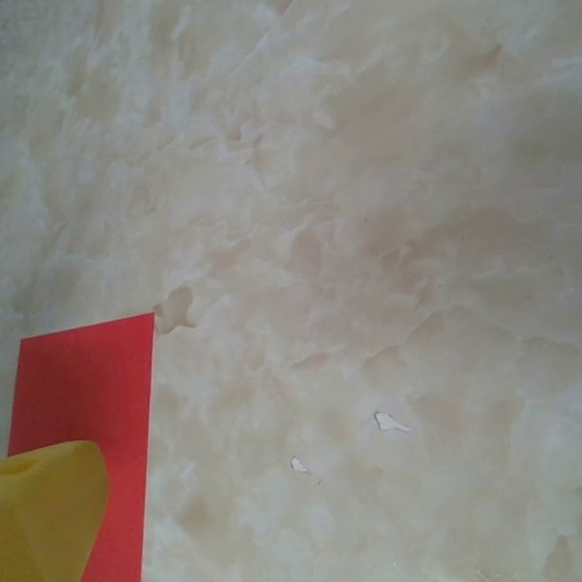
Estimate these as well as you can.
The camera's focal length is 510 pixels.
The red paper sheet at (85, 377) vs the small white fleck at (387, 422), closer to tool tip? the small white fleck
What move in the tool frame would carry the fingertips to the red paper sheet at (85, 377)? left: 188 mm; down: 146 mm; forward: 221 mm
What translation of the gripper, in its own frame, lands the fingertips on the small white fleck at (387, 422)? right: 13 mm; down: 71 mm; forward: 92 mm
